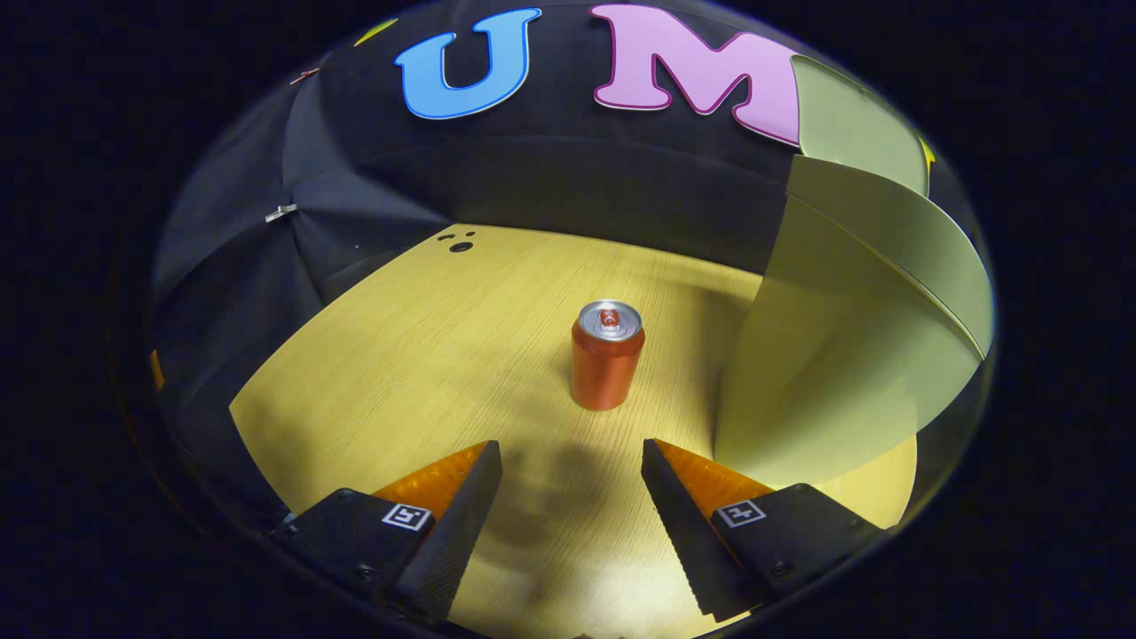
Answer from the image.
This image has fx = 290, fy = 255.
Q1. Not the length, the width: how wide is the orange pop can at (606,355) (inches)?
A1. ~2.2 in

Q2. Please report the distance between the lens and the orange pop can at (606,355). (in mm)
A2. ~228 mm

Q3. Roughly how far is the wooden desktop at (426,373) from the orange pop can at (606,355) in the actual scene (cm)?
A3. ~23.1 cm

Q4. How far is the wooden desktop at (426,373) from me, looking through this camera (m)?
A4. ~0.322 m

